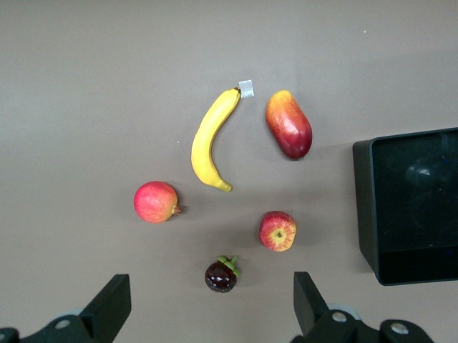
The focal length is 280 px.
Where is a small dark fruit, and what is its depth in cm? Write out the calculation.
Position in the image: (222, 274)
Edges: (222, 256), (222, 292)
Size in pixels = 292 - 256 = 36 px
True size ≈ 6.7 cm
Distance = focal length × true size / size in pixels = 280 × 6.7 / 36 = 52.1 cm
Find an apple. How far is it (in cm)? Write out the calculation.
Position in the image: (277, 229)
Edges: (272, 249), (283, 211)
Size in pixels = √((283 - 272)² + (249 - 211)²) = 40 px
True size ≈ 6.9 cm
Distance = focal length × true size / size in pixels = 280 × 6.9 / 40 = 48.3 cm
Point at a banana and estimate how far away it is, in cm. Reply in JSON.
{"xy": [223, 106], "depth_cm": 48.7}
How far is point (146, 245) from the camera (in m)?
0.568
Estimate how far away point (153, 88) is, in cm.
52.0
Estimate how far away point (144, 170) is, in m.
0.545
